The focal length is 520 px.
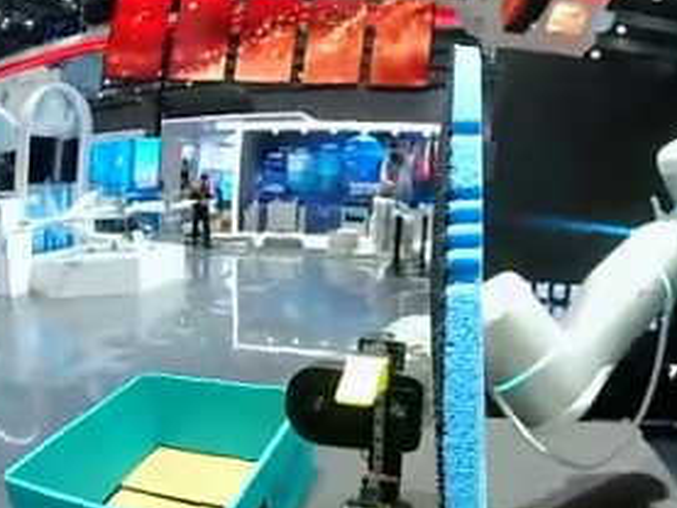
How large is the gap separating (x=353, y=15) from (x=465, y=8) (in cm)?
157.5

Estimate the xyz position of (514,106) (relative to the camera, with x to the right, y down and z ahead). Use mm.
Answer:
(717, -655, 2081)

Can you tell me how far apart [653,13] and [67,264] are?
27.197 feet

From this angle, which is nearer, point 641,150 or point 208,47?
point 641,150

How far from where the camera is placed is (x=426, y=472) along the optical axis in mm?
773

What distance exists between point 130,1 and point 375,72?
4148 millimetres

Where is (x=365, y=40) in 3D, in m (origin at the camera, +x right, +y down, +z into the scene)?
(0.215, -3.044, 6.982)

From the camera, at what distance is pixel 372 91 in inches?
279.04

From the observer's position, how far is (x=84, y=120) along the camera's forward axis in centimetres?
626.3

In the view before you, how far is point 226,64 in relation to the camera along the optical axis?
7230 millimetres

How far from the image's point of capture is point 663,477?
27.17 inches

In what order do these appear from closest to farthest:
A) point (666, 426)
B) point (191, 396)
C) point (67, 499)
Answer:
point (67, 499) → point (191, 396) → point (666, 426)

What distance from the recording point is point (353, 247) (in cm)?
702.5

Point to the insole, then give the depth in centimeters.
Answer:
(458,362), 8.8 centimeters

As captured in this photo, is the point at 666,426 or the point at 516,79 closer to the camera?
the point at 516,79

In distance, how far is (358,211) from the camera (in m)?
7.268

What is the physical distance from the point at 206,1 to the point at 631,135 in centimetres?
702.1

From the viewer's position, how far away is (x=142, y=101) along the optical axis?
7.412 m
